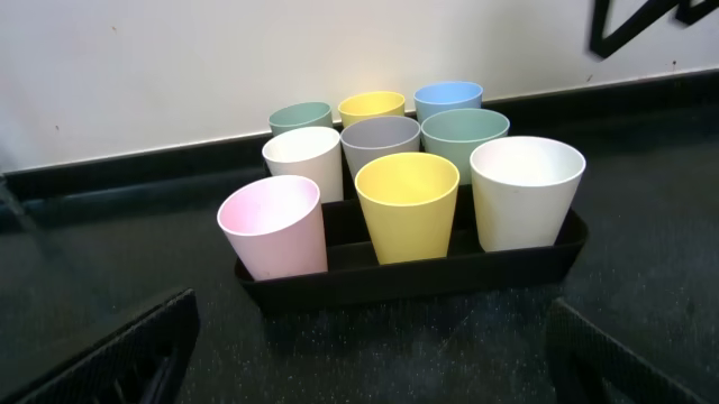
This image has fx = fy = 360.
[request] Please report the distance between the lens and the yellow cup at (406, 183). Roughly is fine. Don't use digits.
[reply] thirty-three centimetres
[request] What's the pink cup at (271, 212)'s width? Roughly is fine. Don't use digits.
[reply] seven centimetres
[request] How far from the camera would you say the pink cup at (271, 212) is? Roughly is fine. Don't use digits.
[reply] thirty-one centimetres
